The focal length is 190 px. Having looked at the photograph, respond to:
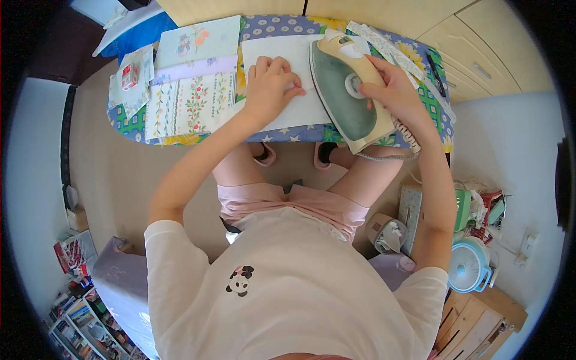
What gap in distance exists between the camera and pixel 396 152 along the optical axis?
0.388 m

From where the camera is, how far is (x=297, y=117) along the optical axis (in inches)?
12.78

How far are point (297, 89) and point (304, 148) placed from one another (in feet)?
1.959

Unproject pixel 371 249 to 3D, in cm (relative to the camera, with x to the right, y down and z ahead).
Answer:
(43.3, 34.0, 84.8)

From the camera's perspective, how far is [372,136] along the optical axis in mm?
249

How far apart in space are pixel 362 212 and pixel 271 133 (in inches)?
13.15

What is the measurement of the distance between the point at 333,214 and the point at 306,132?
0.254m

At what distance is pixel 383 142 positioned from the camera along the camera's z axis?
0.337 meters

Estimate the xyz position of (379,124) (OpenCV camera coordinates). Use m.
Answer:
(0.131, -0.085, 0.230)

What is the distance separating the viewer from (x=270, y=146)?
81.1cm

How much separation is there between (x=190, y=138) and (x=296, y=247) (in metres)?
0.280

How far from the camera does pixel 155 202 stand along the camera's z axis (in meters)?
0.244

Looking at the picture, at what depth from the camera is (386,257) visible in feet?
2.579

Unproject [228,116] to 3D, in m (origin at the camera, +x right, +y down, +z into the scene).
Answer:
(-0.110, -0.125, 0.313)

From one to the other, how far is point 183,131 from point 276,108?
0.627ft

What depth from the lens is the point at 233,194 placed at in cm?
45.6

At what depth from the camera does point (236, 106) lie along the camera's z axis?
31.2 cm

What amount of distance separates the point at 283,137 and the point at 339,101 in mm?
120
